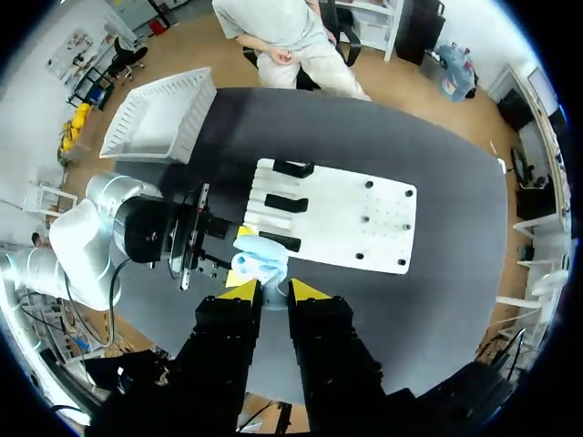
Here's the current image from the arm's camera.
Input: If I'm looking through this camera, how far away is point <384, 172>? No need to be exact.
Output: About 0.31 meters
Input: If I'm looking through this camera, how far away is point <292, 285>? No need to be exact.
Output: About 0.10 meters
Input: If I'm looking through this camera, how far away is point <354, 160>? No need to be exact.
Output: About 0.32 meters
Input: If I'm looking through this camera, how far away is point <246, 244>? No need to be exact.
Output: About 0.16 meters
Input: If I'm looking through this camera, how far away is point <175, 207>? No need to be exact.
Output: About 0.20 meters
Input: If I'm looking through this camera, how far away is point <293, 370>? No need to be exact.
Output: About 0.27 meters
